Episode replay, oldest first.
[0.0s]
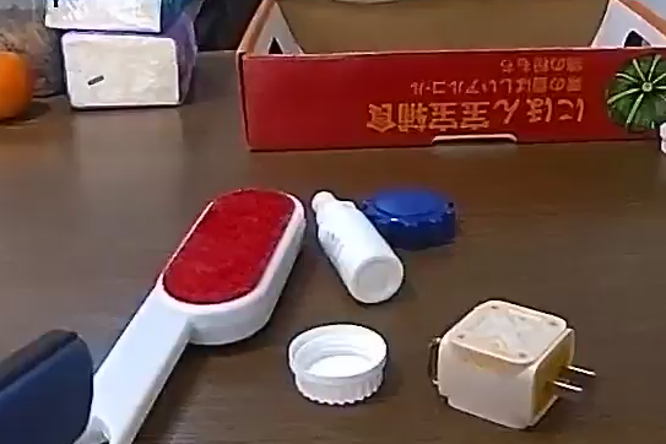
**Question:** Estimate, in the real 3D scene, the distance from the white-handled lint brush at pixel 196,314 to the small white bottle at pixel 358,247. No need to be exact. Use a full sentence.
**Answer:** The 3D distance between the white-handled lint brush at pixel 196,314 and the small white bottle at pixel 358,247 comes to 9 centimeters.

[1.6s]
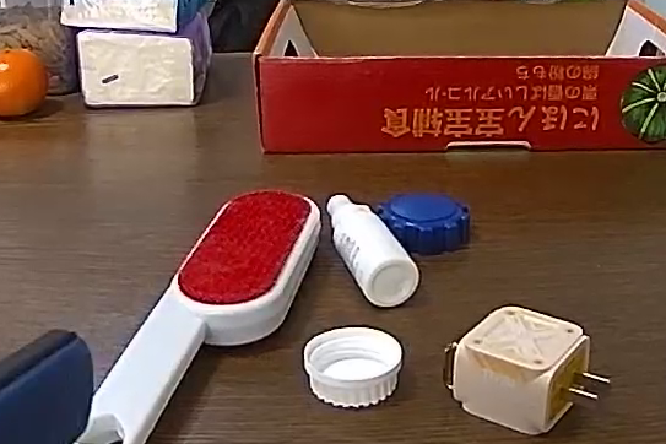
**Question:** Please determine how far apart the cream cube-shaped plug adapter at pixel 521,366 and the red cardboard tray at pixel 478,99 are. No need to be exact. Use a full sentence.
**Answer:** The cream cube-shaped plug adapter at pixel 521,366 and the red cardboard tray at pixel 478,99 sit about 32 centimeters from each other.

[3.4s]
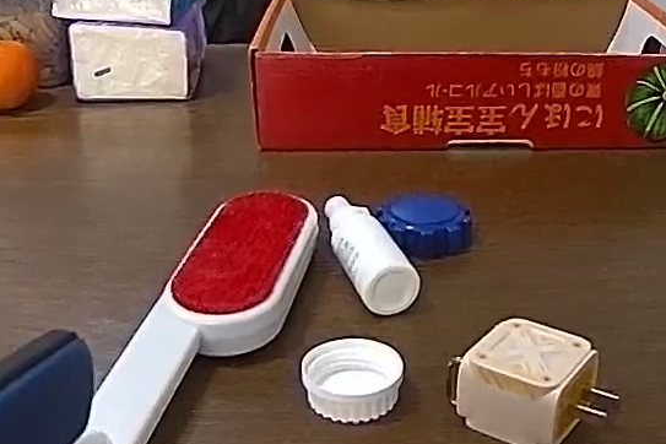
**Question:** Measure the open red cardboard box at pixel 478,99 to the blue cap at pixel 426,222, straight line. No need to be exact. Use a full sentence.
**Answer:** Measured point to point, the open red cardboard box at pixel 478,99 and the blue cap at pixel 426,222 are 16 centimeters apart.

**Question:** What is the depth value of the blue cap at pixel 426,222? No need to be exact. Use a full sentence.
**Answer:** The z-distance from the camera to the blue cap at pixel 426,222 is 49 centimeters.

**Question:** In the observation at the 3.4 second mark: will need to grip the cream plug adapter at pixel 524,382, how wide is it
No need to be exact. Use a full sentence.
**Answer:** To fit around the cream plug adapter at pixel 524,382, the fingers should spread 6 centimeters.

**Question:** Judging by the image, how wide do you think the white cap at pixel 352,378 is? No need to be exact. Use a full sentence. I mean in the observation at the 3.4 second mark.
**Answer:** Measured across, the white cap at pixel 352,378 comes to 4 centimeters.

